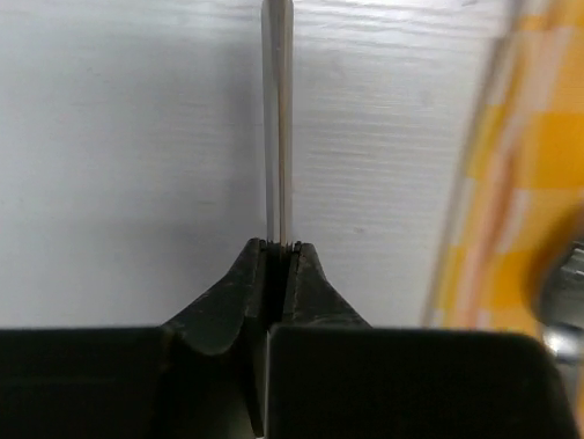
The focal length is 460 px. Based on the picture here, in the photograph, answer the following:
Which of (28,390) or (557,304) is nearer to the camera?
(28,390)

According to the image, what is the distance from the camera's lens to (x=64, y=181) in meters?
0.16

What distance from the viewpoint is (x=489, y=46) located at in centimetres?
15.0

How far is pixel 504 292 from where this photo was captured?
0.587 feet

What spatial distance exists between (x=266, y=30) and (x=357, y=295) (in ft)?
0.35

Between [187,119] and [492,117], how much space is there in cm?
10.4

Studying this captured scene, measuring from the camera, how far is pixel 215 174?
16.2cm

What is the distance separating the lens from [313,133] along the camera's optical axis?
6.24 inches

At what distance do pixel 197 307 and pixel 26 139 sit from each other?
10.4 cm

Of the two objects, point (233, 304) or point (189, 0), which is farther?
point (189, 0)

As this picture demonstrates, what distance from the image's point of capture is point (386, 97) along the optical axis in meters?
0.16

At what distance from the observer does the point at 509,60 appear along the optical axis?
143 mm

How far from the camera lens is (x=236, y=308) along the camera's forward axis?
90 mm

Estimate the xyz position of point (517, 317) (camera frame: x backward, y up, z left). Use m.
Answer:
(-0.184, -0.040, -0.092)

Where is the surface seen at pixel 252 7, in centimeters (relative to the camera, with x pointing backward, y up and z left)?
(-14.2, 6.8, 1.3)

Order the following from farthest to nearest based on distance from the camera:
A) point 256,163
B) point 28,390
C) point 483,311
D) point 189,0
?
point 483,311 > point 256,163 > point 189,0 > point 28,390

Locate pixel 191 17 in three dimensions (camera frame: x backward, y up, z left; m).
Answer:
(-0.142, 0.064, 0.032)

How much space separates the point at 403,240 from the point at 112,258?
0.361 feet

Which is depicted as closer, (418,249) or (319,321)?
(319,321)

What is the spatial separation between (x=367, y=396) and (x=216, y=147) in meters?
0.14

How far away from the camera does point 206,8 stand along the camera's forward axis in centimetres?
14.2

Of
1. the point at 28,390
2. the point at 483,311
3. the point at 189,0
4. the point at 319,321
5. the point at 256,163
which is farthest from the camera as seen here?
the point at 483,311
